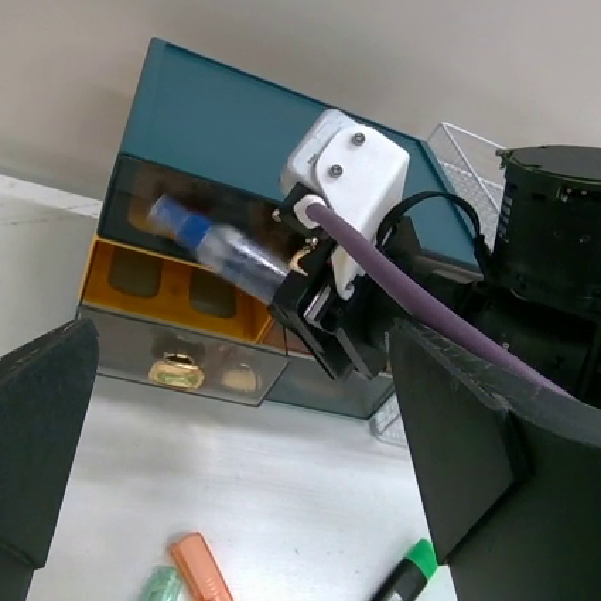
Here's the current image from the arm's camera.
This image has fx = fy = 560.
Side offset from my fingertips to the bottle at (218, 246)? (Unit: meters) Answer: 0.023 meters to the left, more or less.
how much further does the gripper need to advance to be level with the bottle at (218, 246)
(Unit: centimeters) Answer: 16.8 centimeters ahead.
